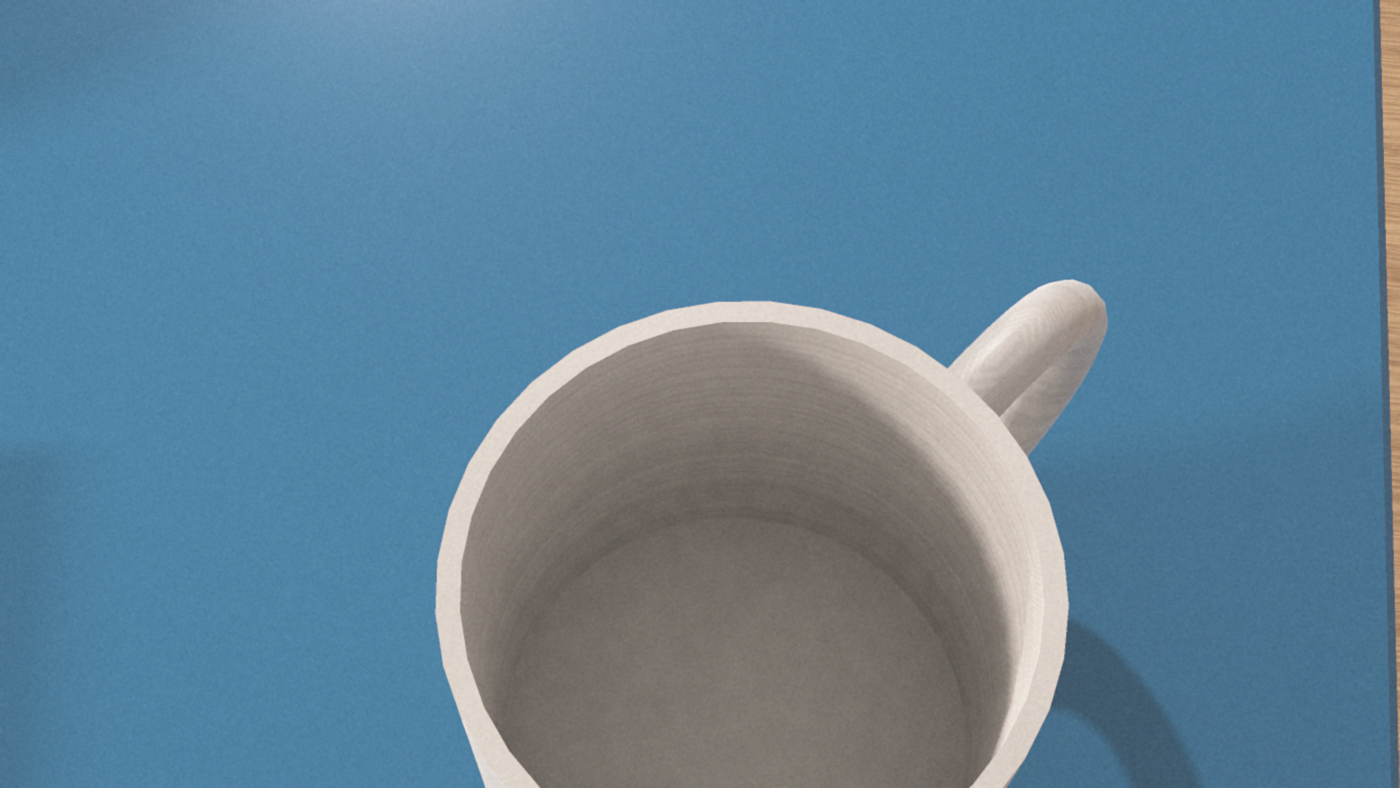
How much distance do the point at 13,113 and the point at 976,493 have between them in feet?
0.648

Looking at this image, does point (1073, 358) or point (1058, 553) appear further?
point (1073, 358)

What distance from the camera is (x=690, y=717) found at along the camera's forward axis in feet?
1.060

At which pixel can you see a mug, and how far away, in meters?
(766, 555), 0.334 meters

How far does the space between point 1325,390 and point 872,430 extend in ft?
0.339

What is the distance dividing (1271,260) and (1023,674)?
12.9cm

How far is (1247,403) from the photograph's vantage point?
35.1 cm

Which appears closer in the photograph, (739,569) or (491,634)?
(491,634)

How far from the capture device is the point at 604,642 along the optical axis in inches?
12.91

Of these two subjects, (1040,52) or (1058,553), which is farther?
(1040,52)

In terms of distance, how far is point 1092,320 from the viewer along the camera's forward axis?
28.9cm

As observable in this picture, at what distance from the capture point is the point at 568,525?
12.19 inches

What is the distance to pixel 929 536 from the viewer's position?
30.6cm

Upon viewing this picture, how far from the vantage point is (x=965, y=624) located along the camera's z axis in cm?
30.9

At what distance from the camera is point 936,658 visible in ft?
1.075

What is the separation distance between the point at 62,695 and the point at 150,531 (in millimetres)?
30

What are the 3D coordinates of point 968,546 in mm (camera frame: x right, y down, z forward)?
(38, 22, 292)

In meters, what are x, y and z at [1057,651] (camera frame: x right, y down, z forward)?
(0.044, 0.032, 0.252)
